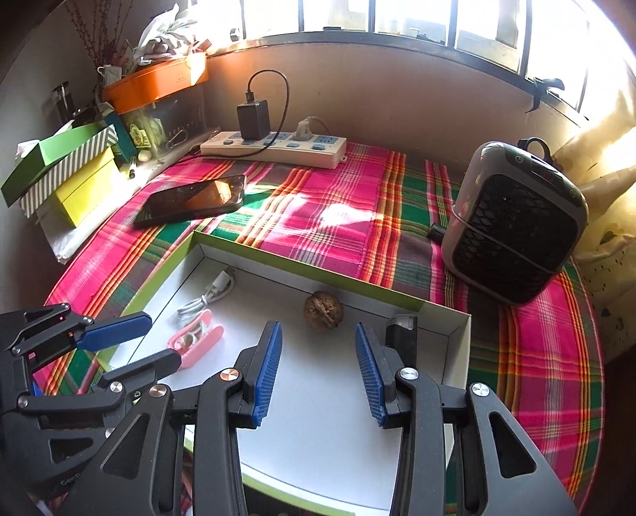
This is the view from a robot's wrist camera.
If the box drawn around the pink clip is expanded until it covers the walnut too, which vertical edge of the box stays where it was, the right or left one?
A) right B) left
B) left

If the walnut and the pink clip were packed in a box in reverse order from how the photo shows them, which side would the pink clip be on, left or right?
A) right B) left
A) right

